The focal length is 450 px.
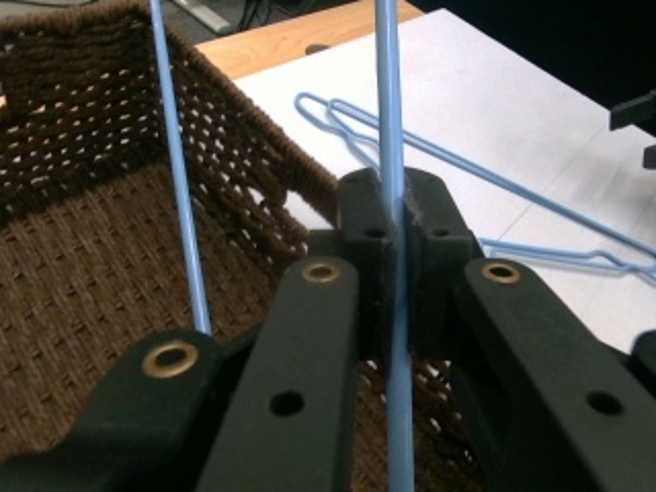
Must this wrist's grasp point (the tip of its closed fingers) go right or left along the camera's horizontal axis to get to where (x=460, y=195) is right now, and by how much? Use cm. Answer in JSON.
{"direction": "right", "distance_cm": 11.5}

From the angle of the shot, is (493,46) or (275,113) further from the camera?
(493,46)

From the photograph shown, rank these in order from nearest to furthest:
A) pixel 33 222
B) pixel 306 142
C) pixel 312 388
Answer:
pixel 312 388
pixel 33 222
pixel 306 142

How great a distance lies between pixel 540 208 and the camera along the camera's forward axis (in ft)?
1.408

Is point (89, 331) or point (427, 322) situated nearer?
point (427, 322)

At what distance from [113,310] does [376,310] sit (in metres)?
0.238

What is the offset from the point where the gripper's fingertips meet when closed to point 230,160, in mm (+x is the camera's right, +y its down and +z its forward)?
(-74, -51, 186)

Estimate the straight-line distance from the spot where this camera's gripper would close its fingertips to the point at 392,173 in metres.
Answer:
0.014

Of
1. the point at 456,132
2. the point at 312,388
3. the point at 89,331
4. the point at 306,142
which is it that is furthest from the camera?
the point at 456,132

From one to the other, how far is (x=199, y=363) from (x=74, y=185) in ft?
1.049

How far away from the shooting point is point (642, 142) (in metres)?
0.551

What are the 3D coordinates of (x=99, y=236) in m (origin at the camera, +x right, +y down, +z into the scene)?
(-0.154, -0.006, 0.311)

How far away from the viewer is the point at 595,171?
19.23 inches

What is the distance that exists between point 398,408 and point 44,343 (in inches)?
9.44

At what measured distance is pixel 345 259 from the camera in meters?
0.088

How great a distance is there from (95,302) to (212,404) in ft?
0.833

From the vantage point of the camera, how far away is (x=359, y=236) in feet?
0.287

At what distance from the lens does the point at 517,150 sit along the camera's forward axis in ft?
1.583

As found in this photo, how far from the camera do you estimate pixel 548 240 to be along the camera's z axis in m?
0.403

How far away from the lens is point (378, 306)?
0.090 metres

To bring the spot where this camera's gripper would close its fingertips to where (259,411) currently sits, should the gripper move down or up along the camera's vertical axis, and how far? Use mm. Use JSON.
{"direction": "down", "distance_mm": 24}

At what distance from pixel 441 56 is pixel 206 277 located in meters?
0.452

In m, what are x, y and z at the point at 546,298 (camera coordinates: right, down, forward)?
(0.036, 0.009, 0.070)

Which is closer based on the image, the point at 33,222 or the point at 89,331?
the point at 89,331

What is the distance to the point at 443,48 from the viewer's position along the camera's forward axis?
23.42 inches

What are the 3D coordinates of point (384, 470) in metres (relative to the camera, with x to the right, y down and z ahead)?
(0.032, 0.128, 0.251)

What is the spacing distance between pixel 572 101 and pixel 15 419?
66.2 cm
